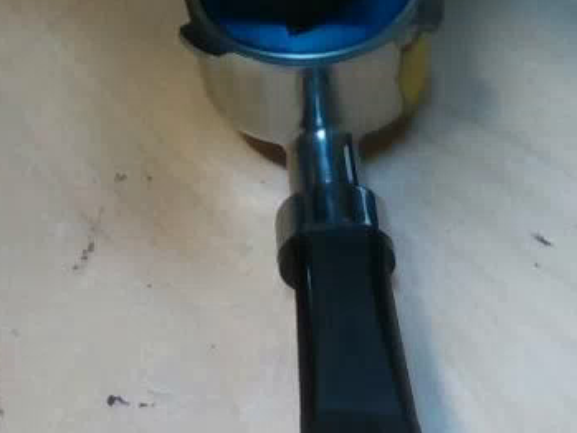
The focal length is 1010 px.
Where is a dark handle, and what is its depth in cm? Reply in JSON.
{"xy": [356, 379], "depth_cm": 18.3}
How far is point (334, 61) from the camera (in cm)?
22.4
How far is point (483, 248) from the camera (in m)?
0.24
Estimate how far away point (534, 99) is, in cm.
26.5
